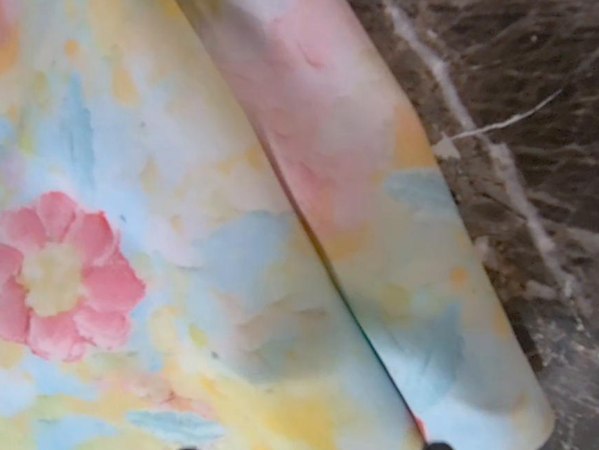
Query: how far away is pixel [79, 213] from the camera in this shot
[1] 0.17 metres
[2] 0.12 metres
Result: 2
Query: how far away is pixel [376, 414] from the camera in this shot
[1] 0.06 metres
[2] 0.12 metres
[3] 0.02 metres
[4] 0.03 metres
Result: 2
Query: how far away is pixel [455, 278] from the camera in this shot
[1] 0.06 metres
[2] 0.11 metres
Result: 2
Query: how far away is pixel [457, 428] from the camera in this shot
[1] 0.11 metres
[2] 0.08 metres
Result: 1
